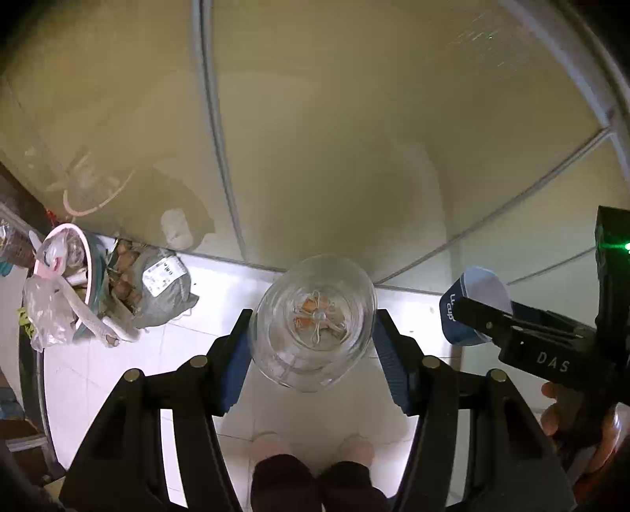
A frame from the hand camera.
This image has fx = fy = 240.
Q: quick check: point <490, 158> or the white tiled floor near <205, 284> closer to cam?
A: Point <490, 158>.
Q: What is the Euclidean distance between the white tiled floor near <205, 284> and point <490, 158> (centimeters)? Roughly is fine.
A: 67cm.
Q: What's the as-the-crow-flies distance from point <332, 175> to point <293, 174> (centimeters)? Roughly is fine.
A: 4cm.
Q: Please report the distance between the lens and point <332, 175>. In centimeters, please. Roughly is fine.
A: 25cm.
Q: Point <445, 260> is further than point <293, 174> by how much (centimeters)? Roughly is fine.
A: 17cm.
Q: Camera distance of point <396, 162> (centimeters)? Roughly is fine.
A: 21cm.
